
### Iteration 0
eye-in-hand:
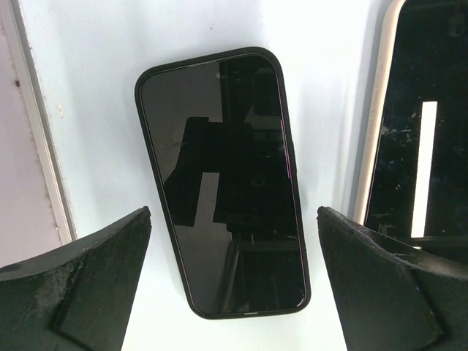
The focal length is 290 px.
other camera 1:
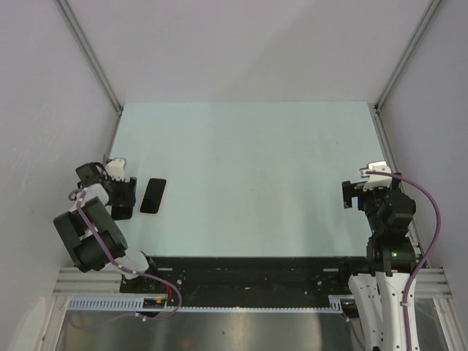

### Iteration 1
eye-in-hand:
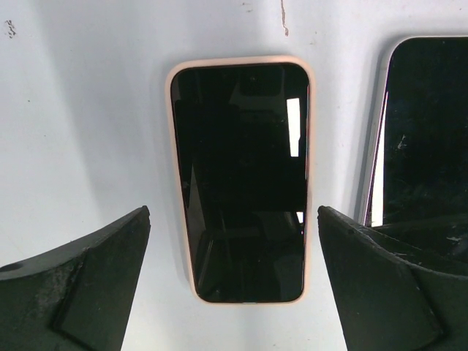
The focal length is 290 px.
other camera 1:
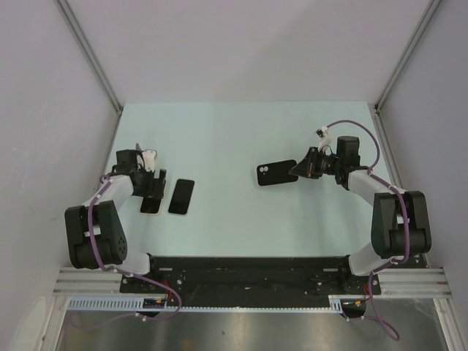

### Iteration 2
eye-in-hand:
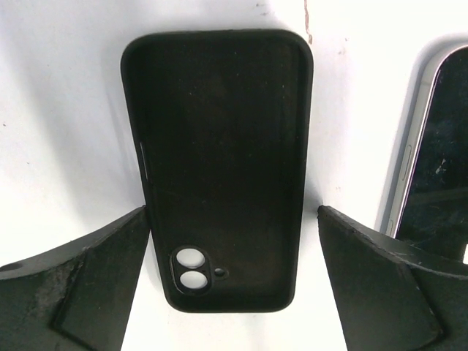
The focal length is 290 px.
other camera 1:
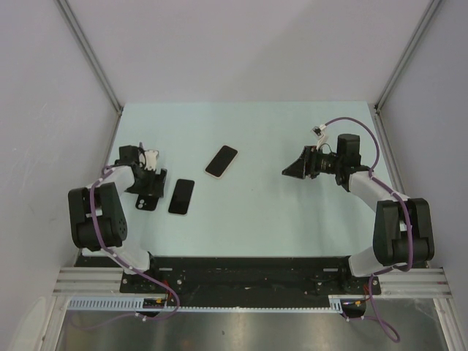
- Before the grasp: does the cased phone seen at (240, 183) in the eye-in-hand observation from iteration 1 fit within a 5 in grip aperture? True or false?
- True
